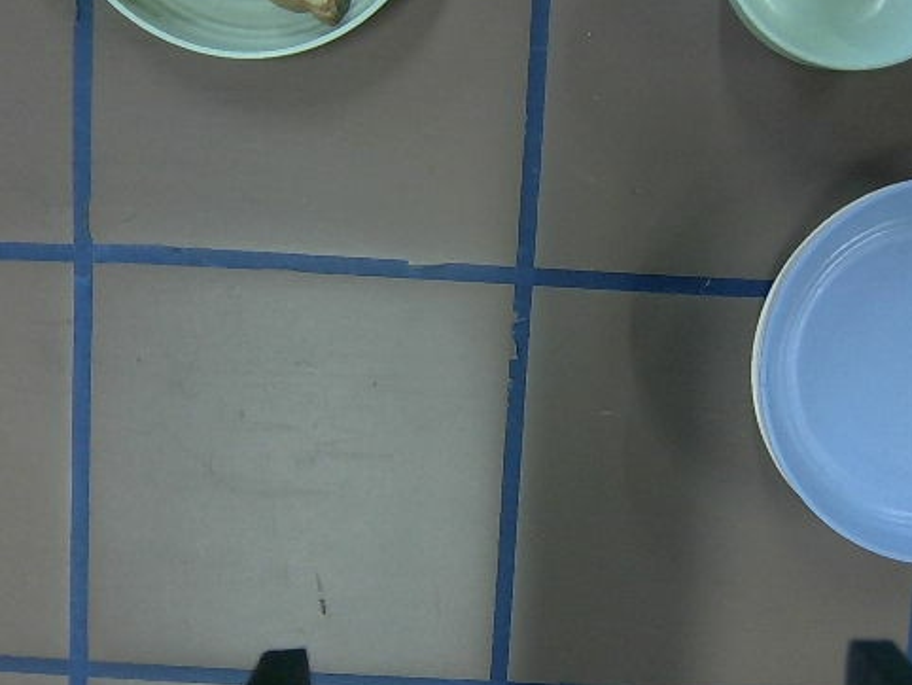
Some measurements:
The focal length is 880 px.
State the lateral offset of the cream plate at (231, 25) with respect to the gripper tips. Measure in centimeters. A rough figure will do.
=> About 16 cm to the left.
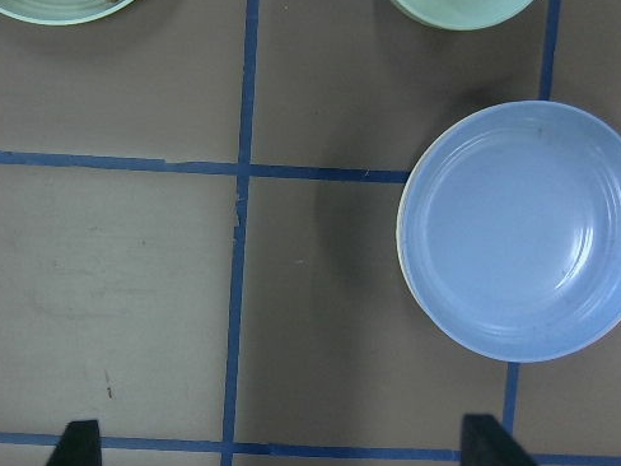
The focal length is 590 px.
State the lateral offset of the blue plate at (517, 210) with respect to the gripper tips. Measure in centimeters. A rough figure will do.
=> About 22 cm to the right.
